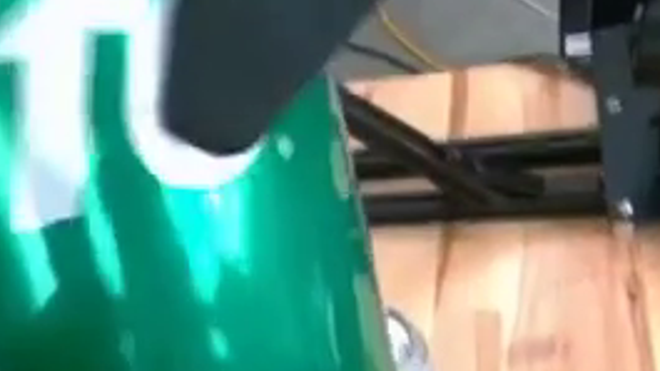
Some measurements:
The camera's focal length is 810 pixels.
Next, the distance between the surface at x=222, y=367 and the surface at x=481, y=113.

64.0 centimeters

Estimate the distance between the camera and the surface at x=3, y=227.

10.0 centimeters

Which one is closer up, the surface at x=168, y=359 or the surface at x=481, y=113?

The surface at x=168, y=359

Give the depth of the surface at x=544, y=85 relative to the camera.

73.7 centimeters

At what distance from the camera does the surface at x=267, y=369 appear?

11.0 centimeters

